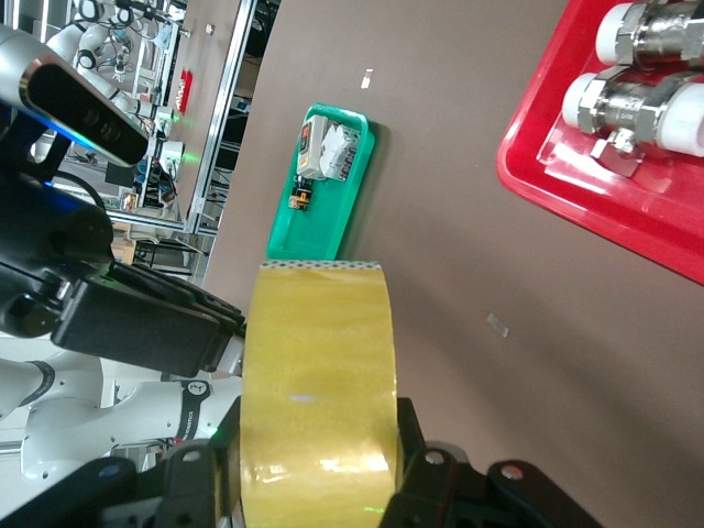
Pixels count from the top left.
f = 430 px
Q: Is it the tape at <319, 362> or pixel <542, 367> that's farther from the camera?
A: pixel <542, 367>
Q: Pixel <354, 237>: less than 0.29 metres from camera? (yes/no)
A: no
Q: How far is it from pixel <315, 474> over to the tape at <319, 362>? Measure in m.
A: 0.033 metres
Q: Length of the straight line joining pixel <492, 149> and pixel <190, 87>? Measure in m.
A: 2.702 metres
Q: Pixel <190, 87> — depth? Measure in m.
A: 2.663 metres
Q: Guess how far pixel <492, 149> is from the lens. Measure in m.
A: 0.447 metres
